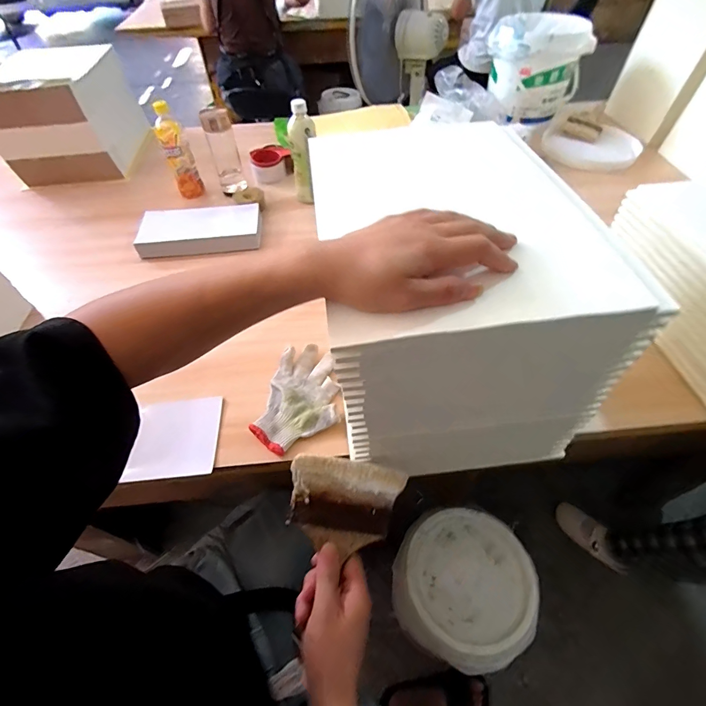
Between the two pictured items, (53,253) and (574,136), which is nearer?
(53,253)

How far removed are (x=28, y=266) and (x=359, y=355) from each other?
88.1 cm

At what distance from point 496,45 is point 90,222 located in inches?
46.35

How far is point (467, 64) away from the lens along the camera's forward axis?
196.8cm

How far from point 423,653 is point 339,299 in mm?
1110

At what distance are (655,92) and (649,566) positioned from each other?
1.39 m

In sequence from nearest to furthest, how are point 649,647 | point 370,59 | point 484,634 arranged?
1. point 484,634
2. point 649,647
3. point 370,59

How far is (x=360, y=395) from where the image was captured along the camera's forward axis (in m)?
0.34

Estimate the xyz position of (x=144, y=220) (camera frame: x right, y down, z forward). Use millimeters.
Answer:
(-465, -297, 835)

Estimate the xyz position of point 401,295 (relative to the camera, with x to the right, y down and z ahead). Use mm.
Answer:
(37, -44, 282)

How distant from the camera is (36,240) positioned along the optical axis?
91.5cm

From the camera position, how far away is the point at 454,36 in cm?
221.5

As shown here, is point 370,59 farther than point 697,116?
Yes

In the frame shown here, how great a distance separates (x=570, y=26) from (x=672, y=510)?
1.51 m

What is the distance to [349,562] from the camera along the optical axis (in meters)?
0.41

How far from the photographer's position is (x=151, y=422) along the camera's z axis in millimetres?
562

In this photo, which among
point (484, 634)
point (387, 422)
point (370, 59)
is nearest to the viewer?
point (387, 422)

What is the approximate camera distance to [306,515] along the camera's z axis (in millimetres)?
394

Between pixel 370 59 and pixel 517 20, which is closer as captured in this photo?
pixel 517 20

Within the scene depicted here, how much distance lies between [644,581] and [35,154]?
6.699 feet

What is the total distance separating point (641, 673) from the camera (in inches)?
40.43

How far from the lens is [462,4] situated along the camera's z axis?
1.98 m

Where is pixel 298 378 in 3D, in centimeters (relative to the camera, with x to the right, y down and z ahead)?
(-8.8, 4.2, 60.3)
